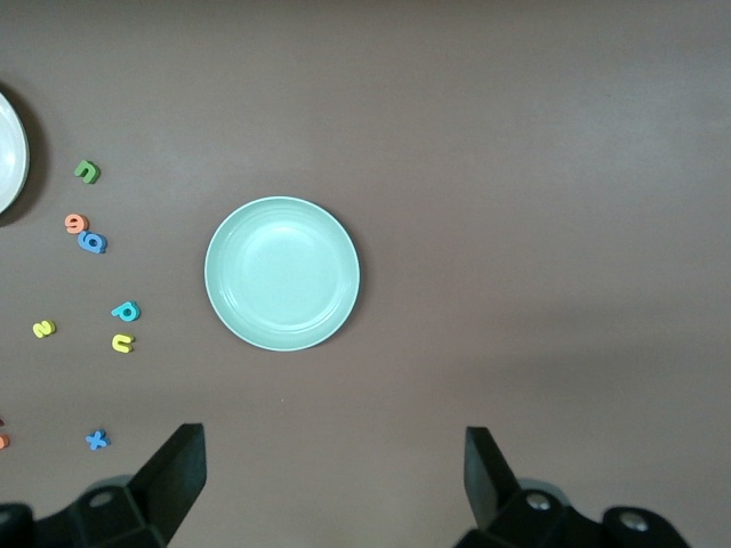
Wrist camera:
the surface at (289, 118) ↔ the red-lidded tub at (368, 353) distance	No red-lidded tub in view.
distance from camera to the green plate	58.2 centimeters.
